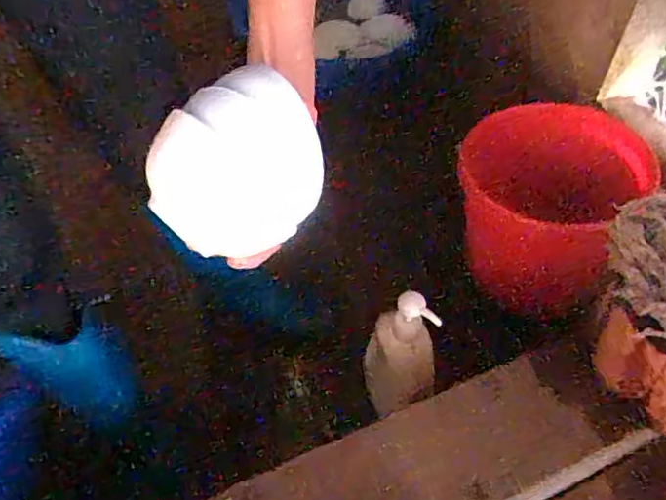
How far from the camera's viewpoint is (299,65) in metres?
0.459

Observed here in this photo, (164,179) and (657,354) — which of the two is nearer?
(164,179)

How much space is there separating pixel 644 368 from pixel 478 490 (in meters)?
0.240

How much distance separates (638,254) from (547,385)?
16.5 centimetres

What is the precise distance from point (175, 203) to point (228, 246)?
4.4 centimetres

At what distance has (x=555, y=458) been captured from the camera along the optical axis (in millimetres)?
566

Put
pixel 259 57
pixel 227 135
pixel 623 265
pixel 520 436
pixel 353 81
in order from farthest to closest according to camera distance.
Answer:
pixel 353 81, pixel 520 436, pixel 623 265, pixel 259 57, pixel 227 135

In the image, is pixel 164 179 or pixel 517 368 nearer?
pixel 164 179

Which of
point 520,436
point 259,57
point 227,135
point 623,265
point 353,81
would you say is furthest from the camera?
point 353,81

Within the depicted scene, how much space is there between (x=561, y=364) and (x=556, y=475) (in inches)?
4.57

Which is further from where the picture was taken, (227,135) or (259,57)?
(259,57)

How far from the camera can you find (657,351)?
46.4cm

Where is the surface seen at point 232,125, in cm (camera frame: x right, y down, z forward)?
(-6.4, -7.9, 38.3)

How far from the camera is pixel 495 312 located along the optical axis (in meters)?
0.638

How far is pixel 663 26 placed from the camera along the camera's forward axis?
81.8 centimetres

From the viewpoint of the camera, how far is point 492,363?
0.631m

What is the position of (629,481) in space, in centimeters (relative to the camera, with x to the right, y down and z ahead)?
(28.3, 22.3, 51.8)

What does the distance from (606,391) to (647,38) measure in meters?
0.583

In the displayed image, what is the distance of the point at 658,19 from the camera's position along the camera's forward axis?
31.92 inches

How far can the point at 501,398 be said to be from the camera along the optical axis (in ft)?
2.022

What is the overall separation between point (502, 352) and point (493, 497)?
158mm

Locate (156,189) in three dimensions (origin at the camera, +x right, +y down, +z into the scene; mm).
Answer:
(-115, -39, 397)

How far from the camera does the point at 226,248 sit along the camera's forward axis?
16.11 inches
